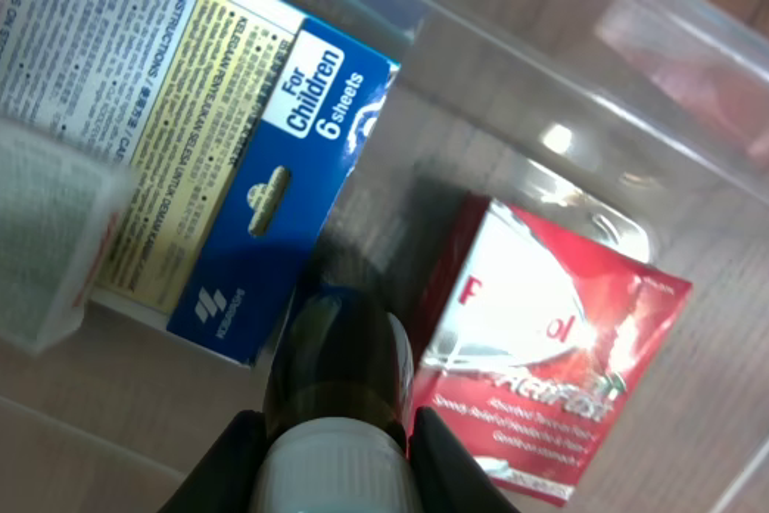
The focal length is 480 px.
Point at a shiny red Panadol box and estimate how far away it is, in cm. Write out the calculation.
Pixel: (547, 317)
Edges: (422, 308), (628, 398)
Span in pixels = sqrt((628 - 422)^2 + (398 - 308)^2) = 225 px
Real span ≈ 7.0 cm
Distance = focal length * real span / span in pixels = 480 * 7.0 / 225 = 14.9 cm
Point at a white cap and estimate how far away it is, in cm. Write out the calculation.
Pixel: (335, 476)
Edges: (260, 473), (411, 473)
Span in pixels = 411 - 260 = 151 px
Real span ≈ 2.3 cm
Distance = focal length * real span / span in pixels = 480 * 2.3 / 151 = 7.3 cm
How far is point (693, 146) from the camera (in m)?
0.17
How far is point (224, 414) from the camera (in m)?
0.19
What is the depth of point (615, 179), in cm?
17.0
